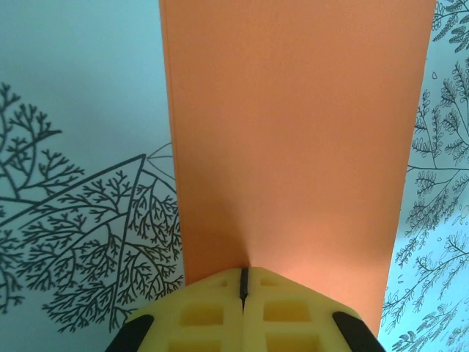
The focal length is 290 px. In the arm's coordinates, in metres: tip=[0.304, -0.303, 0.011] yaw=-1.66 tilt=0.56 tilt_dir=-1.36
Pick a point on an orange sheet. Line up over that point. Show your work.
Orange sheet: pixel (294, 94)
Where the gripper would land: (242, 280)
Error right in the picture ≈ 0.018 m
Error up in the picture ≈ 0.058 m
Picture right, in the arm's axes = (cos(yaw), sin(yaw)) = (cos(-1.66), sin(-1.66)) = (-0.089, -0.996)
Picture up, in the arm's axes = (-sin(yaw), cos(yaw)) = (0.996, -0.089)
Move = error right · picture right + error up · picture up = 0.018 · (-0.089, -0.996) + 0.058 · (0.996, -0.089) = (0.056, -0.023) m
Target = tip + move = (0.304, -0.303) + (0.056, -0.023) = (0.360, -0.326) m
Length of the move = √(0.056² + (-0.023)²) = 0.061 m
Lined up before moving (within 0.02 m)? 0.061 ≥ 0.02, so no
